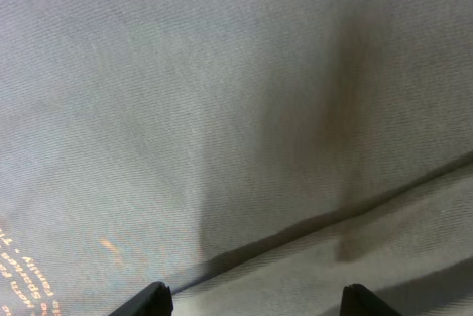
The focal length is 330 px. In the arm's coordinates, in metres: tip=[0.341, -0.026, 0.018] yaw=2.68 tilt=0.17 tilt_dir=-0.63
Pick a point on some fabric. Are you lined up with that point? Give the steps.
Fabric: at (259, 151)
Where the gripper would land: (267, 247)
Error right in the image: about -0.004 m
Error up in the image: about 0.036 m
Image right, in the arm's axes = (cos(yaw), sin(yaw)) = (cos(2.68), sin(2.68)) = (-0.895, 0.445)
Image up, in the arm's axes = (-sin(yaw), cos(yaw)) = (-0.445, -0.895)
Move = error right * image right + error up * image up = -0.004 * (-0.895, 0.445) + 0.036 * (-0.445, -0.895) = (-0.012, -0.034) m
New position = tip + move = (0.341, -0.026) + (-0.012, -0.034) = (0.329, -0.060) m
Length of the move = sqrt((-0.012)^2 + (-0.034)^2) = 0.036 m
Lined up (within 0.02 m)? 0.036 >= 0.02, so no
